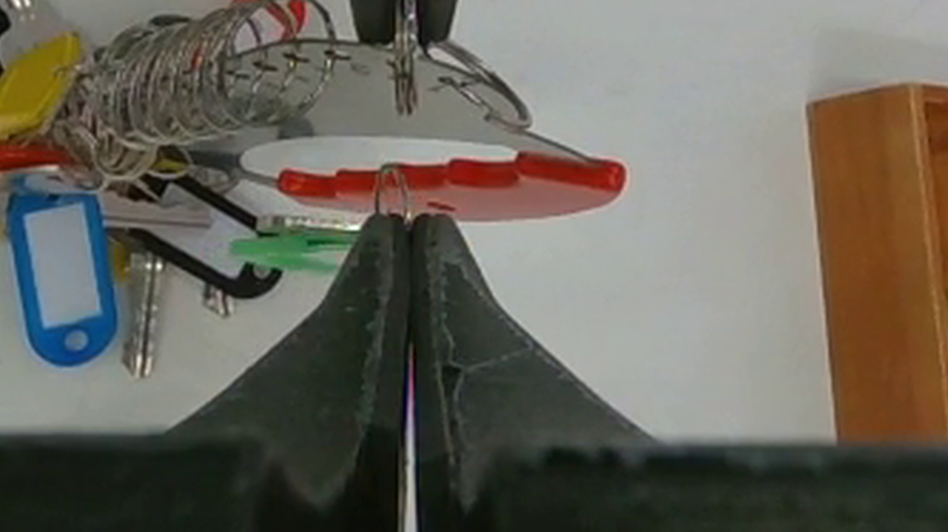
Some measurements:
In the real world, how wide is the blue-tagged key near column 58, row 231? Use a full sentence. The blue-tagged key near column 58, row 231 is roughly 21 mm across.
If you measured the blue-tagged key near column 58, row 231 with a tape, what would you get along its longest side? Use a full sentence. The real-world length of the blue-tagged key near column 58, row 231 comes to approximately 43 mm.
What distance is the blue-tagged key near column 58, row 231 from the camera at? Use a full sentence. The depth at the blue-tagged key near column 58, row 231 is 270 mm.
